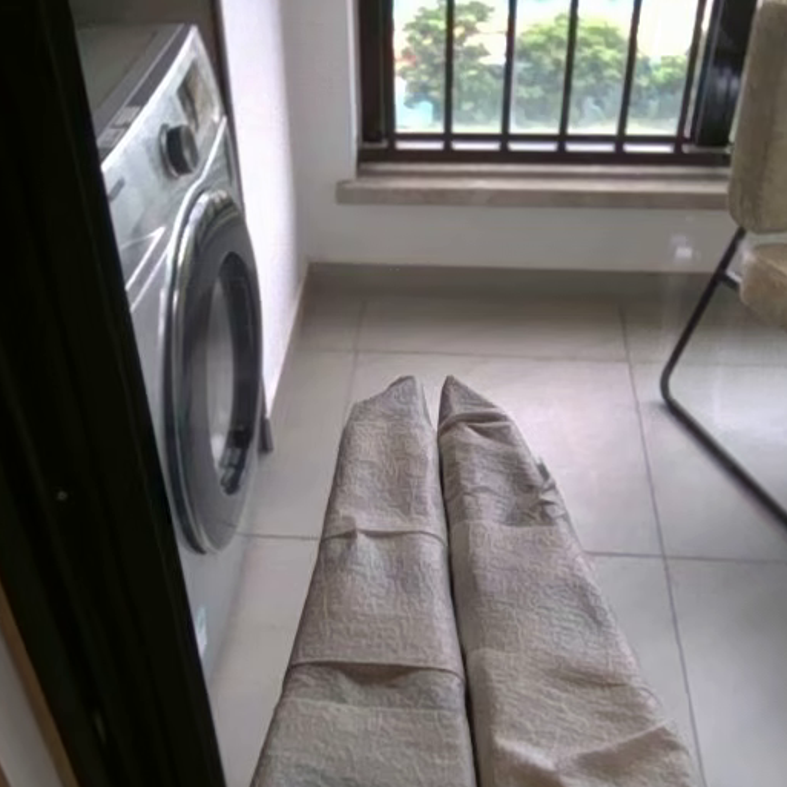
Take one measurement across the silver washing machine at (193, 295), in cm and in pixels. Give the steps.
Physical size ≈ 78.0 cm
Edge pixels: (142, 27), (243, 554)
Size in pixels = sqrt((243 - 142)^2 + (554 - 27)^2) = 537 px
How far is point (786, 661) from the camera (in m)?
1.502
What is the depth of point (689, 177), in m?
2.030
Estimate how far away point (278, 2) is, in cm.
181.3
